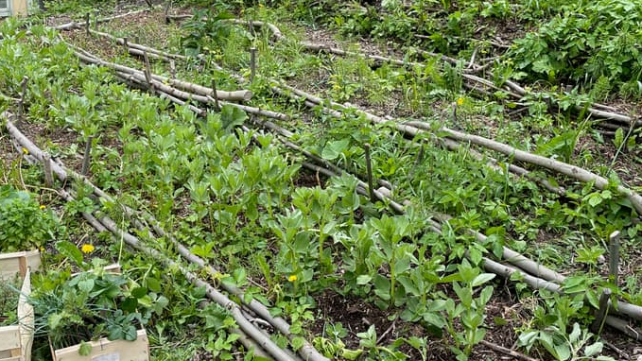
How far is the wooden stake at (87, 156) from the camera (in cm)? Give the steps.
Endpoints: (89, 136), (84, 175)
Real size ≈ 25.4 cm
Apparent size = √((89 − 84)² + (175 − 136)²) = 39 px
Focal length ≈ 730 px
Distance = focal length × real size ÷ apparent size = 730 × 25.4 ÷ 39 = 475.4 cm
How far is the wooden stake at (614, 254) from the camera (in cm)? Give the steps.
Endpoints: (614, 231), (614, 284)
Real size ≈ 24.2 cm
Apparent size = 284 − 231 = 53 px
Distance = focal length × real size ÷ apparent size = 730 × 24.2 ÷ 53 = 333.3 cm
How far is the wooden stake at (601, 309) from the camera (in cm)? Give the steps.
Endpoints: (608, 289), (595, 333)
Real size ≈ 21.1 cm
Apparent size = √((608 − 595)² + (333 − 289)²) = 46 px
Distance = focal length × real size ÷ apparent size = 730 × 21.1 ÷ 46 = 334.8 cm
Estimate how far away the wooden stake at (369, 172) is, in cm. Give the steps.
Endpoints: (365, 143), (372, 201)
Real size ≈ 34.2 cm
Apparent size = √((372 − 365)² + (201 − 143)²) = 58 px
Distance = focal length × real size ÷ apparent size = 730 × 34.2 ÷ 58 = 430.4 cm
